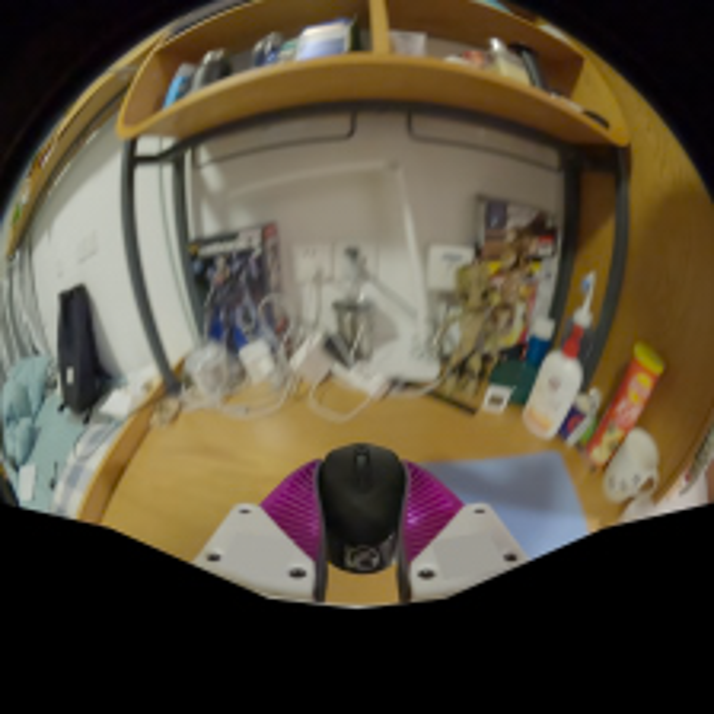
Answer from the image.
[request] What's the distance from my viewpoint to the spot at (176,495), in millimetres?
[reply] 319 millimetres
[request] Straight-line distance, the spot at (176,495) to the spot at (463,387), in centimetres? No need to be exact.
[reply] 54 centimetres
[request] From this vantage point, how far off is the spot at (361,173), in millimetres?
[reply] 472 millimetres
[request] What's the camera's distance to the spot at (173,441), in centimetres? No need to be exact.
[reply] 41 centimetres
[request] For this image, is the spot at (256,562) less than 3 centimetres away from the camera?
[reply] No
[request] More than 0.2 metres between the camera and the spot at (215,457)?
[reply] Yes
